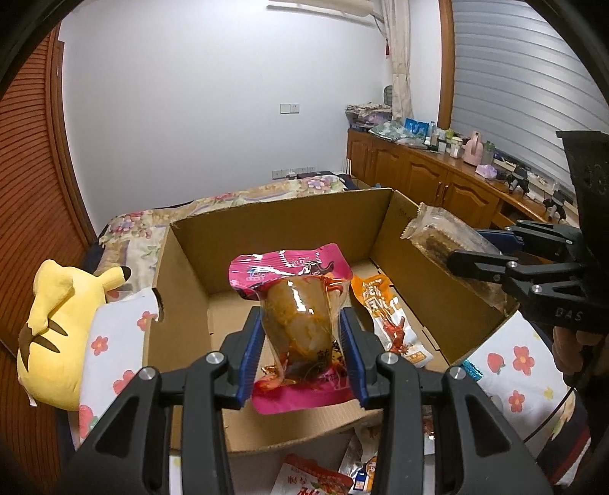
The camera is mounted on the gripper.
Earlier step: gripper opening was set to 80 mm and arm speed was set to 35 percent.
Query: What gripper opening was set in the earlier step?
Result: The gripper opening was set to 80 mm.
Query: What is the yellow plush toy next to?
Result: The yellow plush toy is next to the cardboard box, on its left side.
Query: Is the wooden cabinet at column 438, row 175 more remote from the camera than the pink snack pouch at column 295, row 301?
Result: Yes
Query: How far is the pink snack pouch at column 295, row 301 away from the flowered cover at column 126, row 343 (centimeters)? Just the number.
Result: 28.9
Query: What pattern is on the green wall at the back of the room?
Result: The back wall is not green; it is plain white with no pattern.
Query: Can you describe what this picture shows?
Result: A gripper holds a packaged snack over an open container on a flowered surface in a room, with another gripper holding a clear package at the right.
